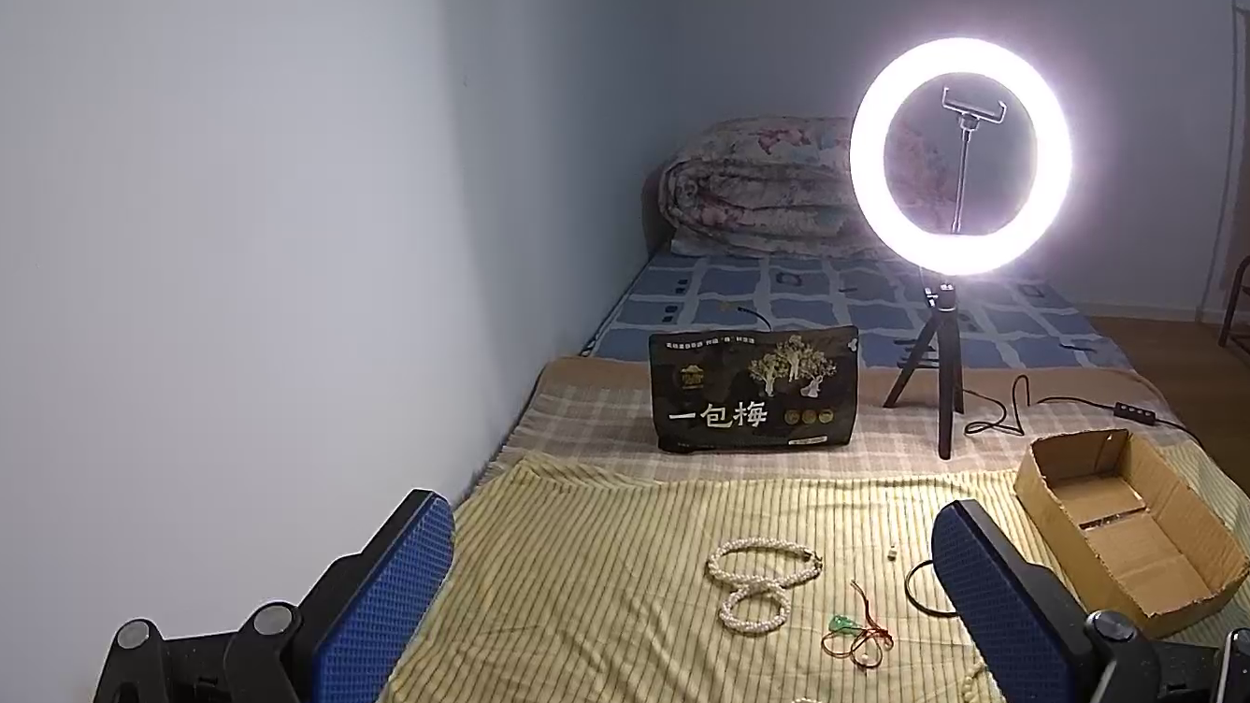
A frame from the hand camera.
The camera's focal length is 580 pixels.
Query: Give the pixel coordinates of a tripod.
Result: (x=958, y=164)
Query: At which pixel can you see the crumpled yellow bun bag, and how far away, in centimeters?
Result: Not in view.
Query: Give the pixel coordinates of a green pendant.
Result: (x=840, y=624)
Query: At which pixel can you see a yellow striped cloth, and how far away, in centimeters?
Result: (x=594, y=662), 41 centimetres
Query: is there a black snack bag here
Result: Yes.
